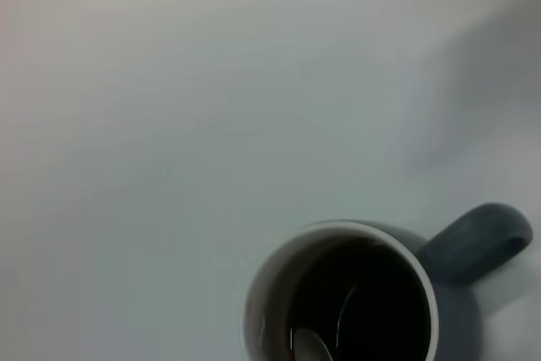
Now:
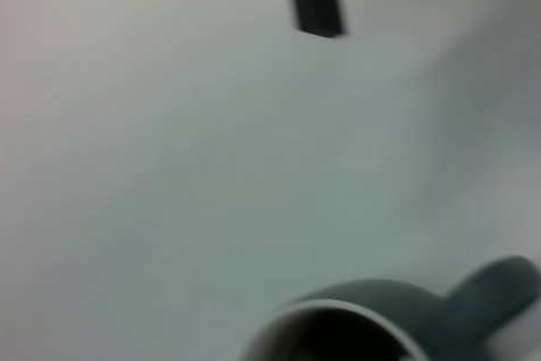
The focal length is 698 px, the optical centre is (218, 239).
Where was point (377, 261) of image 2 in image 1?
[378, 217]
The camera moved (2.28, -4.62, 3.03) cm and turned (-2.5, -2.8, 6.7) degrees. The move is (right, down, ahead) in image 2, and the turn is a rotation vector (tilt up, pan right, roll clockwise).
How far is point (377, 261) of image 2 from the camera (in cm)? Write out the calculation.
Match in image 1: (378, 217)
Lens distortion: small
Corrected for the turn = (378, 217) rotated by (2.5, 2.8, -6.7) degrees = (409, 165)
Disparity in y = 165 - 261 = -96 px
Pixels from centre = 165 - 239 = -74 px
Depth = (focal length * move down - pixels from centre * move ahead) / disparity = (698 * (-4.62) - (-74) * 3.03) / (-96) = (-3224.76 - (-224.22)) / (-96) = -3000.54 / (-96) = 31.3 cm
